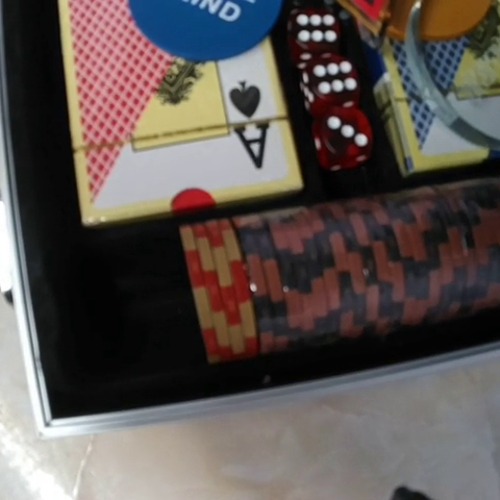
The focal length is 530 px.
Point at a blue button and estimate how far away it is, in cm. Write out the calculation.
Pixel: (194, 30)
Edge pixels: (141, 30), (269, 30)
Span in the image = 269 - 141 = 128 px
Real span ≈ 3.9 cm
Distance from the camera = focal length · real span / span in the image = 530 · 3.9 / 128 = 16.1 cm
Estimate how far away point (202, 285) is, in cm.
12.9
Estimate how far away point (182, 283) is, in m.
0.162
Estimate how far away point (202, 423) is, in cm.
16.7
